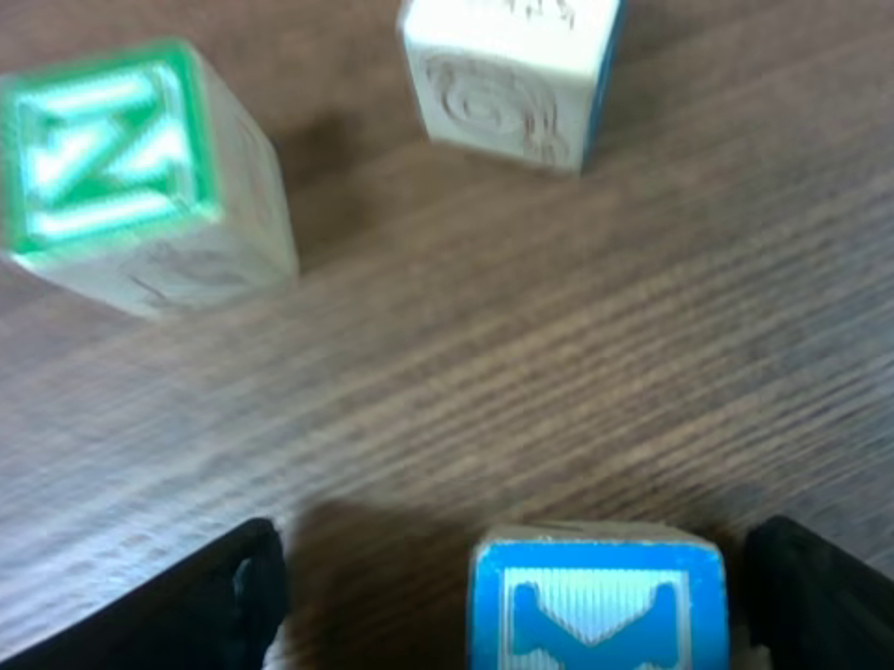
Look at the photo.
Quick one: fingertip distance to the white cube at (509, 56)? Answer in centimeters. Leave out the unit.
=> 7.5
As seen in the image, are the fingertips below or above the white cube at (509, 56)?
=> Below
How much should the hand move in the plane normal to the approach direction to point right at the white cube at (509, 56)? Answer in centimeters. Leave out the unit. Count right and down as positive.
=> [-0.1, -7.0]
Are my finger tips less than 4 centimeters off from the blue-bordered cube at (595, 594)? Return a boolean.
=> True
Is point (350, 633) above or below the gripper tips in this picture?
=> Below
